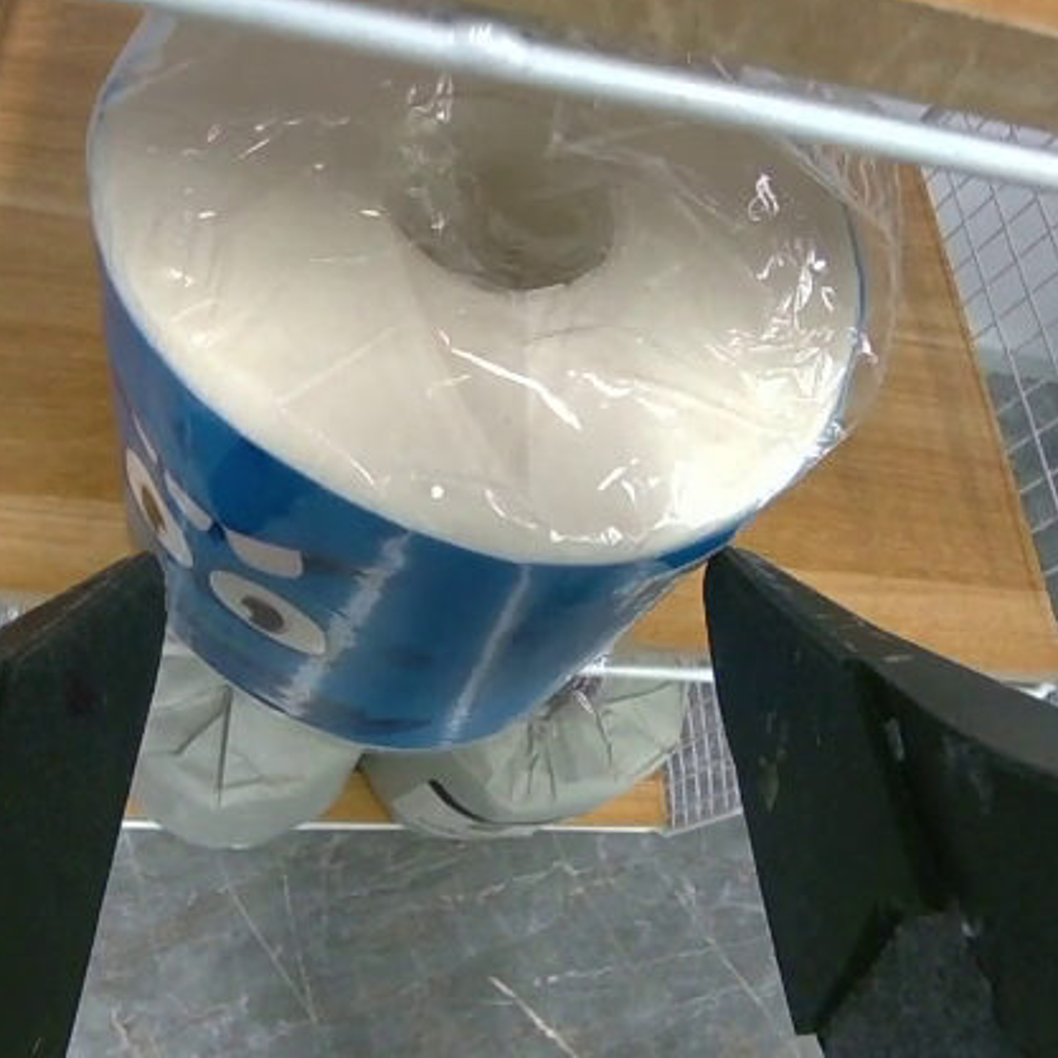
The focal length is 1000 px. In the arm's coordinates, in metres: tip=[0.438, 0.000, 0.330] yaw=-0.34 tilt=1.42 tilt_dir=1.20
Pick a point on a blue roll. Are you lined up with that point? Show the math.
Blue roll: at (483, 348)
Where the gripper would land if lowered straight down: (434, 577)
Gap right in the picture ~ -0.002 m
Gap up in the picture ~ 0.013 m
Picture right, in the arm's axes = (cos(yaw), sin(yaw)) = (cos(-0.34), sin(-0.34)) = (0.943, -0.333)
Picture up, in the arm's axes = (-sin(yaw), cos(yaw)) = (0.333, 0.943)
Move = gap right * picture right + gap up * picture up = -0.002 * (0.943, -0.333) + 0.013 * (0.333, 0.943) = (0.002, 0.013) m
Target = tip + move = (0.438, 0.000) + (0.002, 0.013) = (0.440, 0.013) m
Length of the move = sqrt(0.002**2 + 0.013**2) = 0.013 m
Lined up (within 0.02 m)? 0.013 < 0.02, so yes
